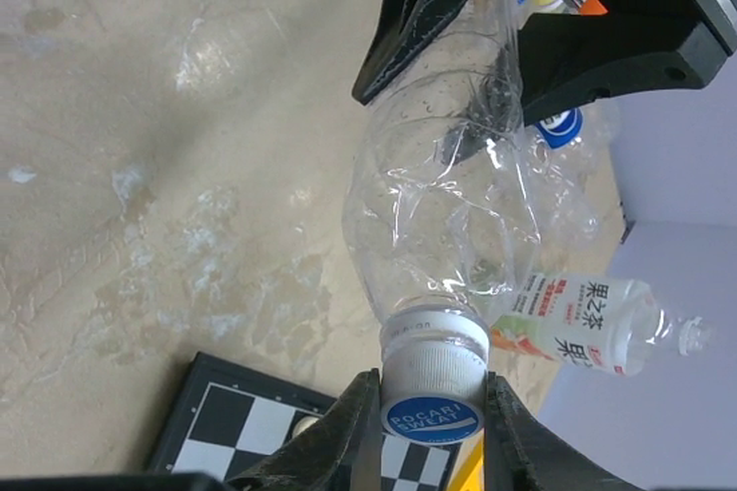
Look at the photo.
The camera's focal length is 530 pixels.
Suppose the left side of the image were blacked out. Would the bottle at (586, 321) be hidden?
no
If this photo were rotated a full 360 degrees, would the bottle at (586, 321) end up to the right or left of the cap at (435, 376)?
right
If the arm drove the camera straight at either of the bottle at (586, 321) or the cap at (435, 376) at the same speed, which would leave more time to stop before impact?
the bottle
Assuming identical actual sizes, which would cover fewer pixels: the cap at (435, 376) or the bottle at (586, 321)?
the bottle
